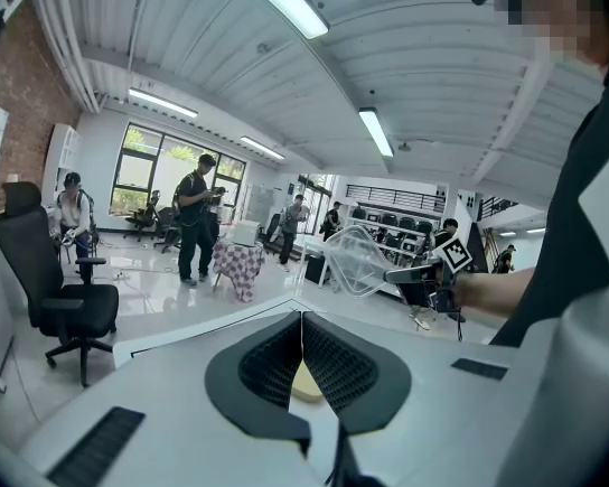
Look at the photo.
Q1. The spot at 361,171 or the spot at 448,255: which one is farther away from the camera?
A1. the spot at 361,171

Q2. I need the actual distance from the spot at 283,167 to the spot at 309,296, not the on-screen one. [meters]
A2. about 4.23 m

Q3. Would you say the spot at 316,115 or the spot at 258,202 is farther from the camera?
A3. the spot at 258,202

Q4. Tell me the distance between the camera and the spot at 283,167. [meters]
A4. about 5.20 m

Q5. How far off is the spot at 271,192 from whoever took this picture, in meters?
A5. about 5.27 m

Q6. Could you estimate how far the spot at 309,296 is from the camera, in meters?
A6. about 2.74 m

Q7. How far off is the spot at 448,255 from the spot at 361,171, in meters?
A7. about 4.40 m

